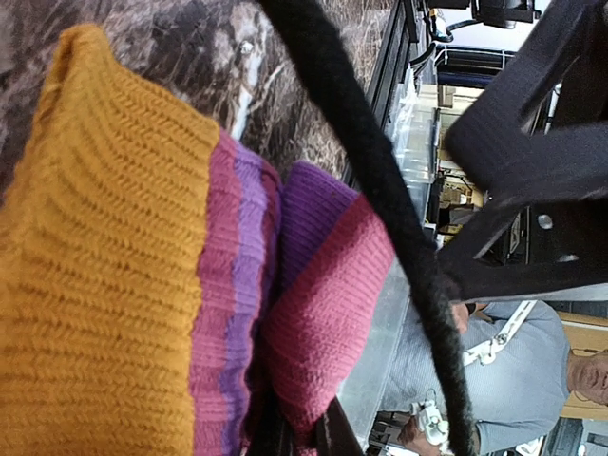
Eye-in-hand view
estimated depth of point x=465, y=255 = 9 centimeters
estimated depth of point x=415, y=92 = 34 centimeters
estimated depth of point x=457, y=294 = 9 centimeters
